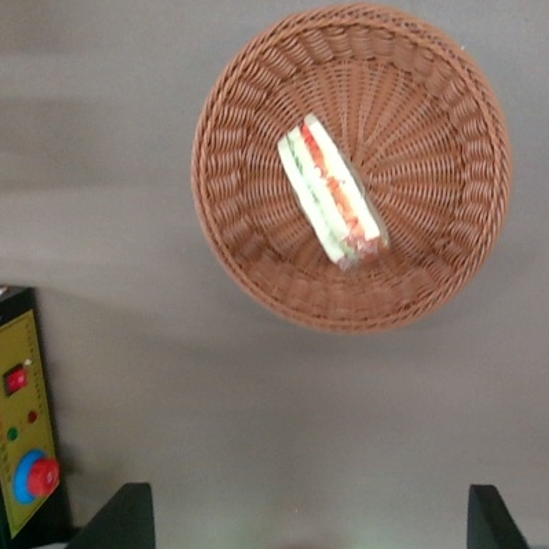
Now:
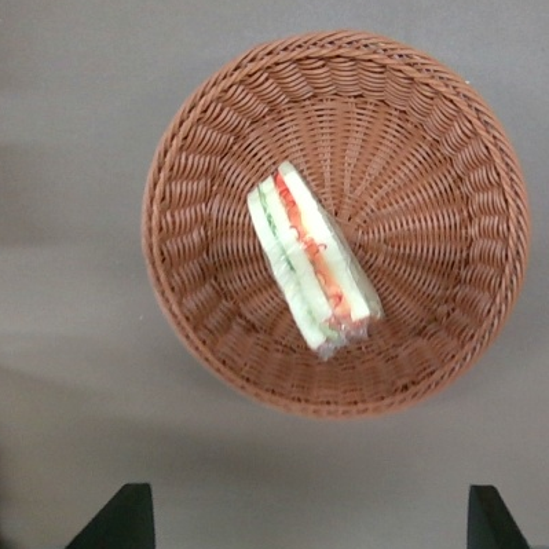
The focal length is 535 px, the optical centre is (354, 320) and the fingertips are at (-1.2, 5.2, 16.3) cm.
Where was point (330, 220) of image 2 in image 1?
[347, 163]
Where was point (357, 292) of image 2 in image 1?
[369, 218]
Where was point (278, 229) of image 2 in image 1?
[304, 168]
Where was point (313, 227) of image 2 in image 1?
[333, 167]
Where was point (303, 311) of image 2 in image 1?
[326, 233]
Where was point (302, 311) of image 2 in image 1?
[325, 233]
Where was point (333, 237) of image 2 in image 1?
[350, 175]
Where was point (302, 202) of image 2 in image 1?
[324, 147]
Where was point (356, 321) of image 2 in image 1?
[369, 240]
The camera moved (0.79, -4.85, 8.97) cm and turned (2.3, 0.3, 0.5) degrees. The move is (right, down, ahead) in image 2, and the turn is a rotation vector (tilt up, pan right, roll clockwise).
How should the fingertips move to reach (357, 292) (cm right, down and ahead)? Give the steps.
In image 1: (369, 218)
Lens distortion: small
Without the rotation = (369, 218) rotated by (-2.3, -0.3, -0.5) degrees = (365, 240)
Shift in y = 240 - 292 = -52 px
Pixels from centre = 240 - 320 = -80 px
Depth = (focal length × move down - pixels from centre × move ahead) / shift = (535 × (-4.85) - (-80) × 8.97) / (-52) = (-2594.75 - (-717.6)) / (-52) = -1877.15 / (-52) = 36.1 cm
Right of the camera = (x - centre x) × depth / focal length = (357 - 354) × 36.1 / 535 = 0.2 cm
Down from the camera = (y - centre y) × depth / focal length = (292 - 320) × 36.1 / 535 = -1.9 cm
Offset = (right, down, depth) - fingertips = (0.2, -1.9, 36.1) - (-1.2, 5.2, 16.3) = (1.4, -7.1, 19.8) cm
Is that point where the fingertips would close? no
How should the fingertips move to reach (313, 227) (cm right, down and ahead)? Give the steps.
In image 1: (333, 167)
Lens distortion: small
Without the rotation = (333, 167) rotated by (-2.3, -0.3, -0.5) degrees = (329, 190)
Shift in y = 190 - 227 = -37 px
Pixels from centre = 190 - 320 = -130 px
Depth = (focal length × move down - pixels from centre × move ahead) / shift = (535 × (-4.85) - (-130) × 8.97) / (-37) = (-2594.75 - (-1166.1)) / (-37) = -1428.65 / (-37) = 38.6 cm
Right of the camera = (x - centre x) × depth / focal length = (313 - 354) × 38.6 / 535 = -3.0 cm
Down from the camera = (y - centre y) × depth / focal length = (227 - 320) × 38.6 / 535 = -6.7 cm
Offset = (right, down, depth) - fingertips = (-3.0, -6.7, 38.6) - (-1.2, 5.2, 16.3) = (-1.8, -11.9, 22.3) cm
Is that point where the fingertips would close? no
